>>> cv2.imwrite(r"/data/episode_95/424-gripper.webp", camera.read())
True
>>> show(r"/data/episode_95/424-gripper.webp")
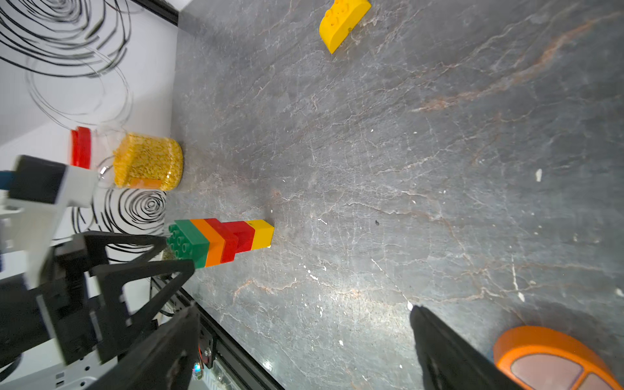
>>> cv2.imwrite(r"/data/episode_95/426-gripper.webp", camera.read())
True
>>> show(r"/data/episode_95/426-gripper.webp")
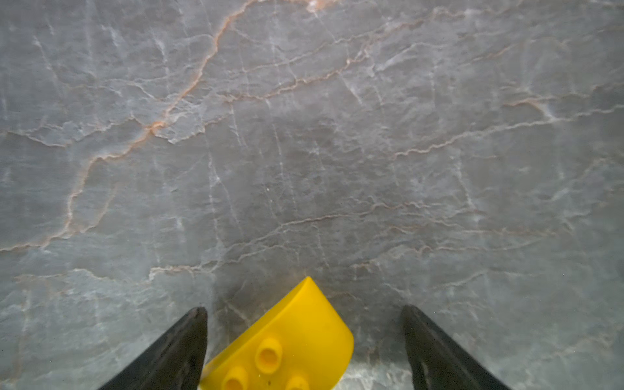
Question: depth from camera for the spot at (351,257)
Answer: Approx. 99mm.

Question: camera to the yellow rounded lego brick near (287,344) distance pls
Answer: Approx. 83mm.

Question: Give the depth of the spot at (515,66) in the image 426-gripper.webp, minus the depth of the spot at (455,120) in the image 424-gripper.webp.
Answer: -103mm.

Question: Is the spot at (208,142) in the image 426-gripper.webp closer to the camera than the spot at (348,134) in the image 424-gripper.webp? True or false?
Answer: True.

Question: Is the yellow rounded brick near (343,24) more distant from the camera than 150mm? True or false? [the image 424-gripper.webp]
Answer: True.

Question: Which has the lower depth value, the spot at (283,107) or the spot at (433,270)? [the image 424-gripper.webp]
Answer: The spot at (433,270).

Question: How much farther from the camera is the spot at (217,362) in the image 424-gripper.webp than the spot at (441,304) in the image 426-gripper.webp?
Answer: 347mm.

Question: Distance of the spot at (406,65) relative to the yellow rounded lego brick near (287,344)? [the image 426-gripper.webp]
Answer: Approx. 123mm.

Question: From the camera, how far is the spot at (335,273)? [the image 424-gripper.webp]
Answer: Approx. 278mm.

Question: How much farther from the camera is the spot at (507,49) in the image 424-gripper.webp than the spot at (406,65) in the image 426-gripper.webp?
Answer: 78mm.

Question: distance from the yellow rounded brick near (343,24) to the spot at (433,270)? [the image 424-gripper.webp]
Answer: Approx. 274mm.

